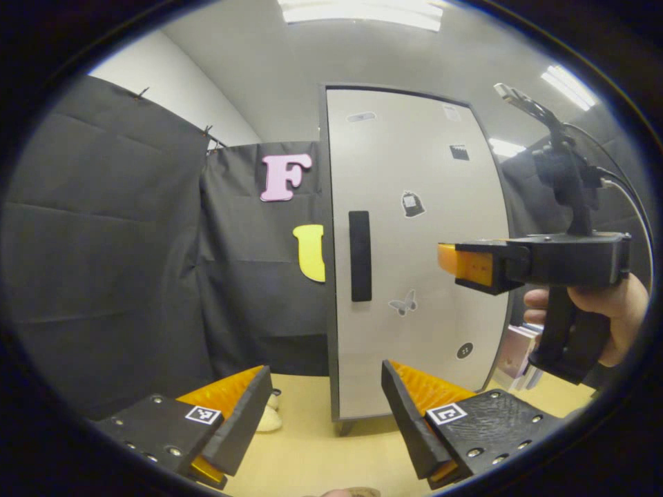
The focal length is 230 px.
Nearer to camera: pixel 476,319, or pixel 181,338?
pixel 476,319
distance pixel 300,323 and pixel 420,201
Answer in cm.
81.6
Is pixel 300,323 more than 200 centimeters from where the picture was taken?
no
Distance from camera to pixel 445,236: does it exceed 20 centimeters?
yes
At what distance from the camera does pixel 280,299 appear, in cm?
97.5
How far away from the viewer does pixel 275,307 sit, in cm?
96.5
